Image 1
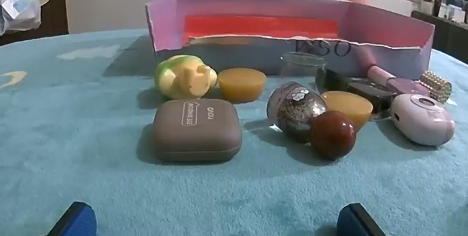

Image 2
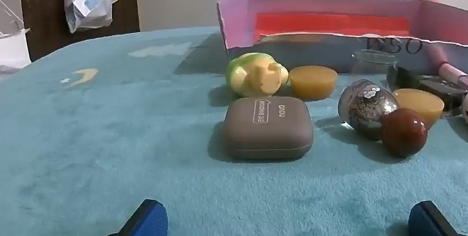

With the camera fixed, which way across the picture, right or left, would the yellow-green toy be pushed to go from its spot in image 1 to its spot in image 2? right
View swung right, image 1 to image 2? no
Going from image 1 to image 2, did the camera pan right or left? left
